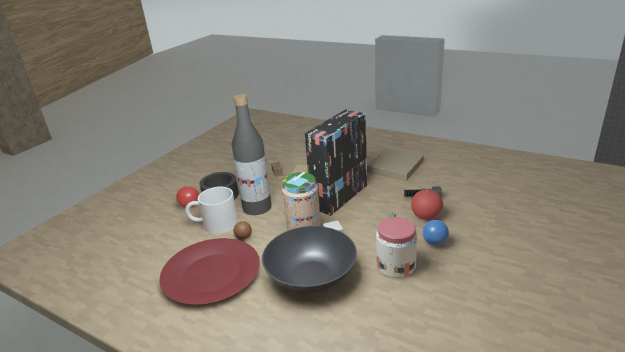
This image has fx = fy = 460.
The ball located at (242, 230) has a depth from the camera of 106cm.
The camera is separated from the bowl located at (309, 258) by 100cm.
Straight-line distance, the jar located at (396, 246) to pixel (360, 156): 35cm.
In camera coordinates, the jar located at (396, 246) has a depth of 90cm.
